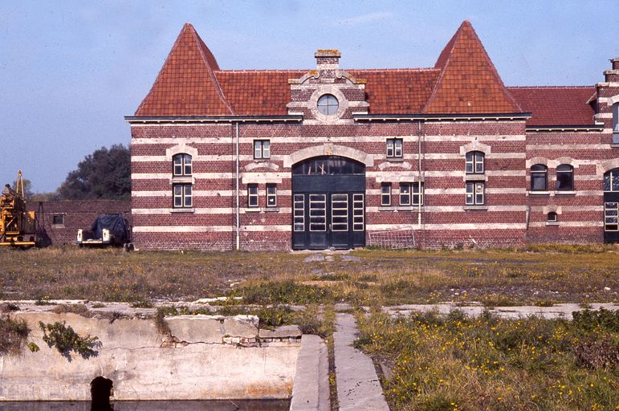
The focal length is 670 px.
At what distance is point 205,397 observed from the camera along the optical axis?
11.9 m

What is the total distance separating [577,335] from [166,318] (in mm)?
6918

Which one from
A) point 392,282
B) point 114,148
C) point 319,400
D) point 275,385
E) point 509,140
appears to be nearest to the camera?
point 319,400

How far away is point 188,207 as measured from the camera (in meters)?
32.8

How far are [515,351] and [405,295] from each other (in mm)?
6000

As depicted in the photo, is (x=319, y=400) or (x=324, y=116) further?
(x=324, y=116)

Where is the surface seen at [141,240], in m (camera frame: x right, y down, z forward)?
(-8.20, 1.71, 32.78)

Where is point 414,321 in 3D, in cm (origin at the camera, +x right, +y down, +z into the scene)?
(177, 196, 1130)

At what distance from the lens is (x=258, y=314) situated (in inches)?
481

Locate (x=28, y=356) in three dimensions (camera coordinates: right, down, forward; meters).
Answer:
(-5.17, 2.77, 12.34)

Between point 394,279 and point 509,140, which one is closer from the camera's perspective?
point 394,279

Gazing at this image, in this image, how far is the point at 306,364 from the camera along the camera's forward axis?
9.62 metres

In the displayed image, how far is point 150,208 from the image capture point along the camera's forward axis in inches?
1287

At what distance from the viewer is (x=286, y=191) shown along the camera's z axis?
3269 cm

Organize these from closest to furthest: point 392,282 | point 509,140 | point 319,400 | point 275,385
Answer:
point 319,400
point 275,385
point 392,282
point 509,140

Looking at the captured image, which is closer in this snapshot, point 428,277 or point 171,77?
point 428,277

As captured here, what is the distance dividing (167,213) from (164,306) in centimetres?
1959

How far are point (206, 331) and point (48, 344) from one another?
2.96 m

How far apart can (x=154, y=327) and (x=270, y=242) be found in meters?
20.7

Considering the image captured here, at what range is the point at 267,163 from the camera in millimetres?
32750

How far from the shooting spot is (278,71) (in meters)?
34.8

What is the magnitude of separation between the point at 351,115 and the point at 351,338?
75.3ft

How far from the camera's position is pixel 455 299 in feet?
48.3
